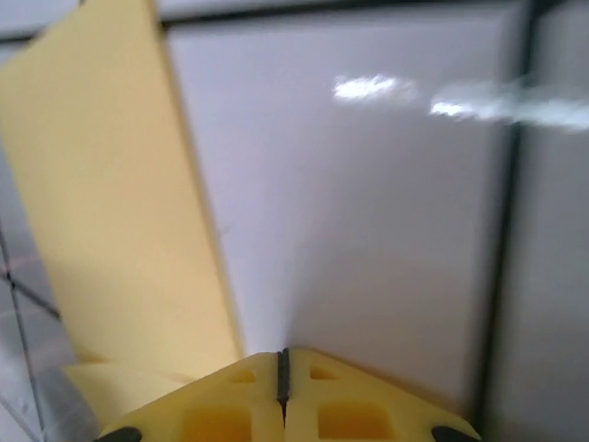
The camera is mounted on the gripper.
[request] Estimate, in the real 3D scene, the distance from the paper seen at 109,214 to the spot at pixel 264,434.
[reply] 8.7 centimeters
[request] Can you measure the spot at pixel 484,385 to the spot at pixel 63,222?
[reply] 13.3 centimeters
[request] I need to know which of the paper seen at 109,214 and the spot at pixel 484,385 is farther from the camera.
[reply] The paper seen at 109,214
[request] Can you tell how far the spot at pixel 264,434 is from the camera?
[reply] 6.2 centimeters
[request] How far off is the spot at pixel 517,189 from the spot at pixel 63,65?
[reply] 11.8 centimeters
[request] Work out how far the spot at pixel 517,189 is from the camera's viewpoint.
[reply] 6.0 centimeters
[request] For this photo, is the spot at pixel 56,108 or the spot at pixel 230,280 closer to the camera?
[reply] The spot at pixel 230,280
[request] The spot at pixel 63,222 — depth?
[reply] 15.0 centimeters
